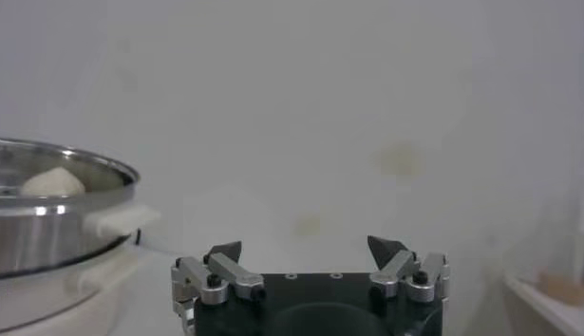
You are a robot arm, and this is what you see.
Question: What distance is pixel [178, 208] from the camera at?
1. 129 cm
2. 37 cm
3. 69 cm
4. 242 cm
Answer: 3

Question: Depth-wise, pixel [162, 168] or pixel [552, 58]: which comes first?
1. pixel [552, 58]
2. pixel [162, 168]
Answer: 1

Question: Looking at this photo, what's the depth of pixel [469, 168]?
1. 59 cm
2. 40 cm
3. 87 cm
4. 129 cm
Answer: 1

Question: How far from the camera would you say pixel [275, 192] is?
1. 219 cm
2. 65 cm
3. 120 cm
4. 400 cm
Answer: 2

Question: Checking: how far is pixel [421, 223] from my camera right now?
1. 114 cm
2. 33 cm
3. 62 cm
Answer: 3

